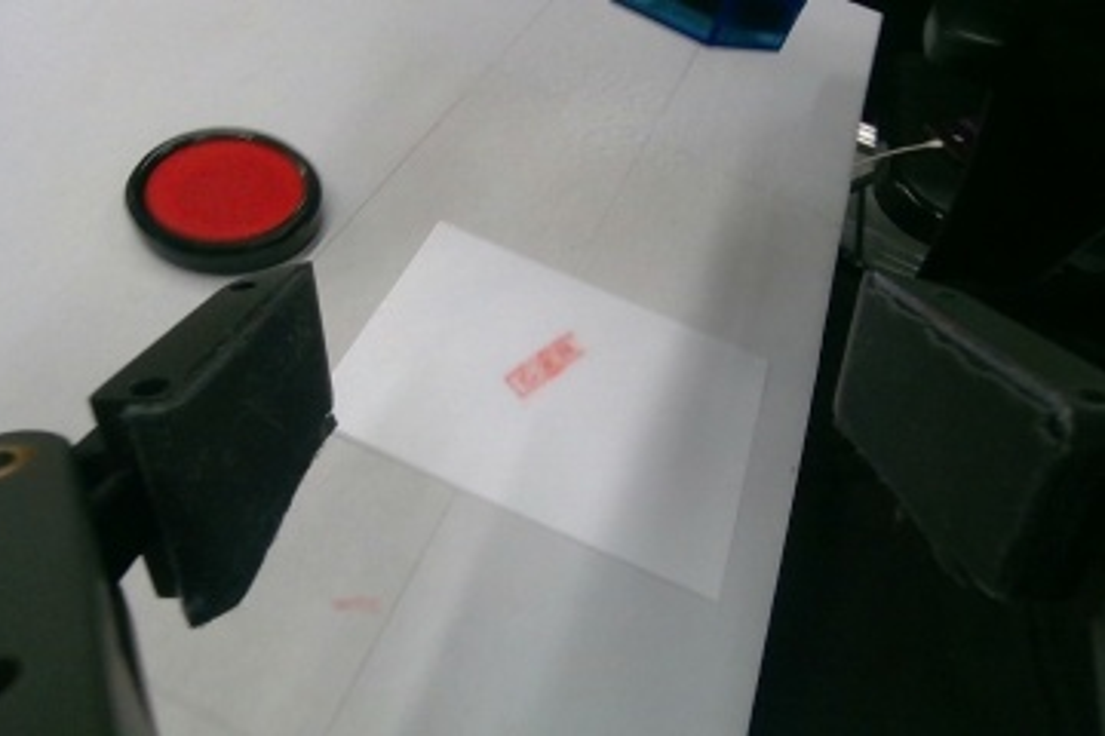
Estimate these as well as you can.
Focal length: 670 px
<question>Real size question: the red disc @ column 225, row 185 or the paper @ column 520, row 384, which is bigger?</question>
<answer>the paper</answer>
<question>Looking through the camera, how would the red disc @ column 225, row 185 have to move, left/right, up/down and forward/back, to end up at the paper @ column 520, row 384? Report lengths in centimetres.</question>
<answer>right 11.2 cm, down 7.6 cm and back 0.9 cm</answer>
